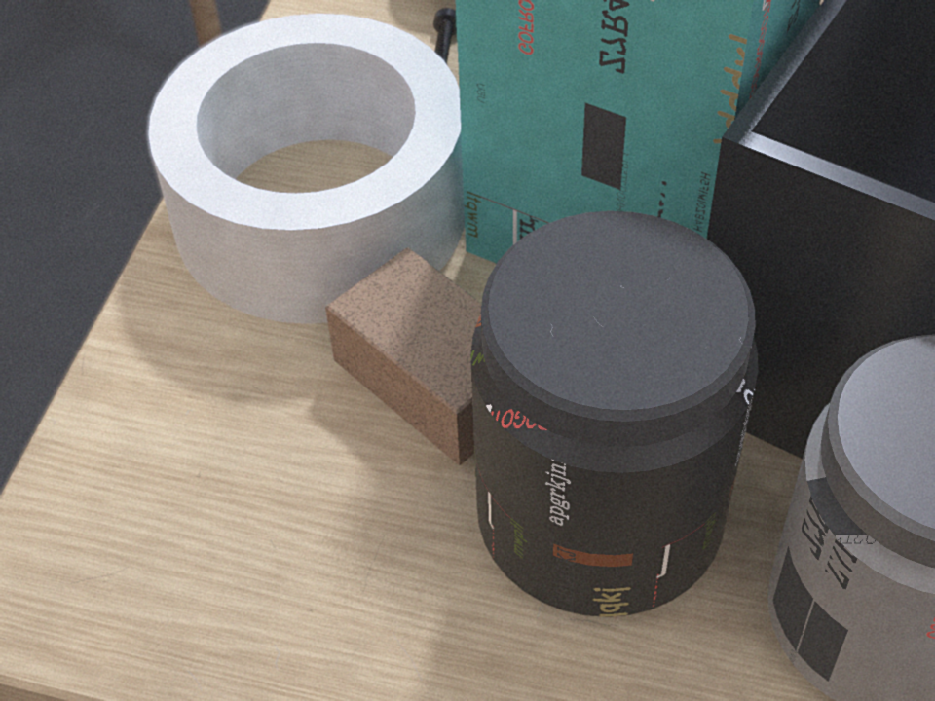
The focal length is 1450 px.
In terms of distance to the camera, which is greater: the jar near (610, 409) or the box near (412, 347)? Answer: The box
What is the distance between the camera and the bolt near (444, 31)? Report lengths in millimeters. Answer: About 587mm
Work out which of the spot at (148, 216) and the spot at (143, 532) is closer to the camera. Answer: The spot at (143, 532)
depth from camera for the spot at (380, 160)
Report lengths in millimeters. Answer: About 554mm
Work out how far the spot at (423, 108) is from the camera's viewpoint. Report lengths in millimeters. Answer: About 501mm
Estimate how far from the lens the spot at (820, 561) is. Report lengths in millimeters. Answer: About 372mm
